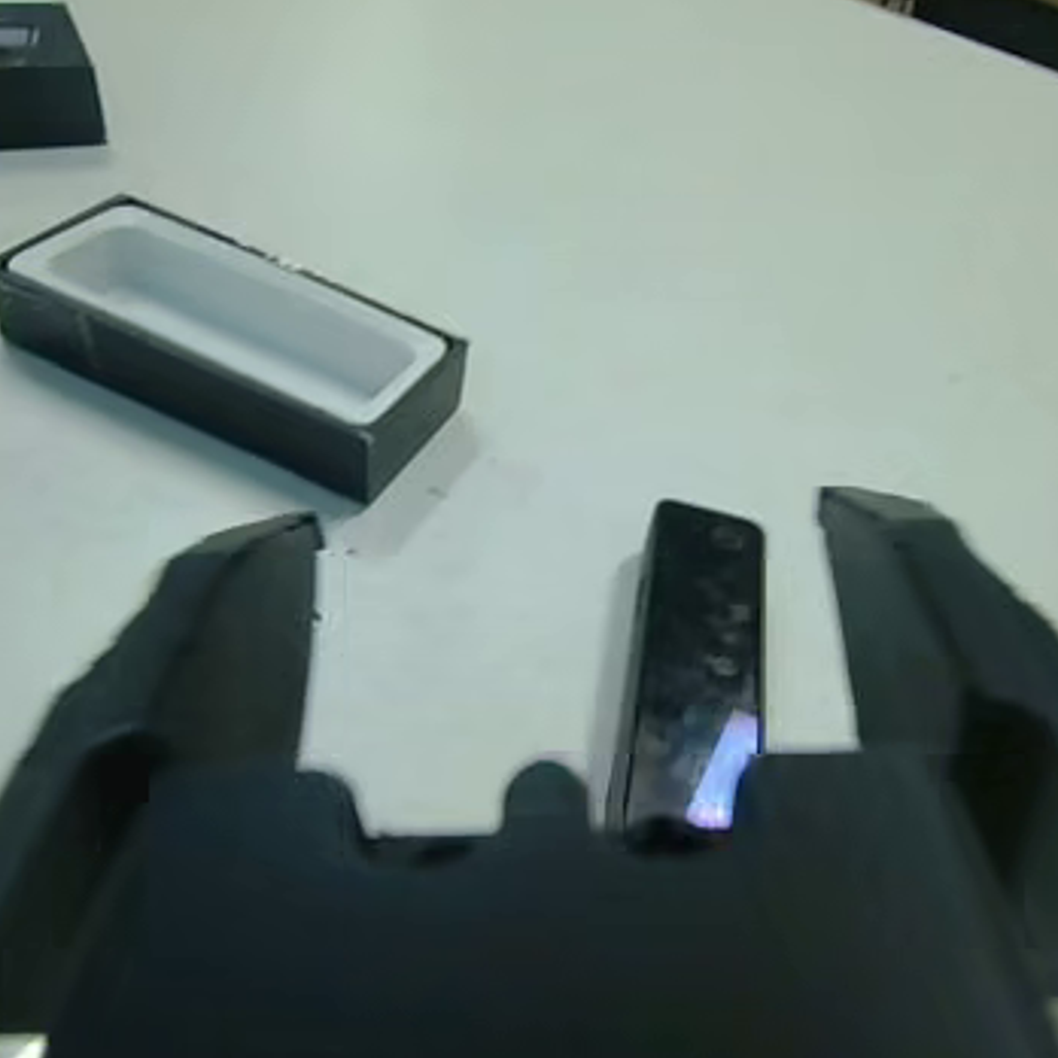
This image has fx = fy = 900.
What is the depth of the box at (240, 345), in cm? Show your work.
Actual size ≈ 11.1 cm
Endpoints: (14, 247), (435, 431)
Apparent size = sqrt((435 - 14)^2 + (431 - 247)^2) = 459 px
Depth = focal length * actual size / apparent size = 900 * 11.1 / 459 = 21.8 cm
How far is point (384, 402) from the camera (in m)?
0.207
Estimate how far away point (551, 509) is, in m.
0.228
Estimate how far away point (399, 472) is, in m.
0.225
